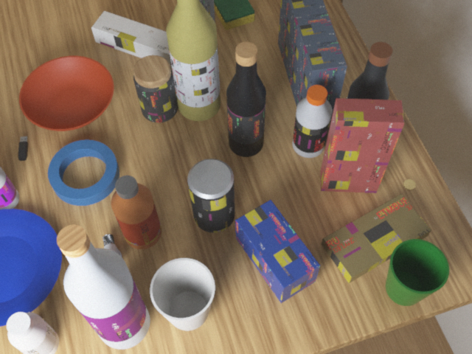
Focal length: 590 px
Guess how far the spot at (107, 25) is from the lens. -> 1.102 metres
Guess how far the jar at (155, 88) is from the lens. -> 0.957 metres
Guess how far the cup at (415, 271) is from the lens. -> 0.882 metres
